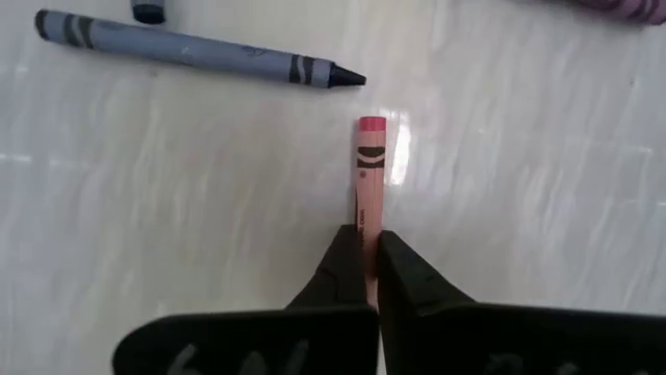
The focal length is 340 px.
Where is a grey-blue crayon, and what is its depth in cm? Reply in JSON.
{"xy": [199, 50], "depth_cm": 8.3}
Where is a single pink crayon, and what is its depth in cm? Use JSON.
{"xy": [372, 168], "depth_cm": 9.5}
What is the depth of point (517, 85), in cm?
10.8
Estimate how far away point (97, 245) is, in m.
0.083
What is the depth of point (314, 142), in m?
0.092
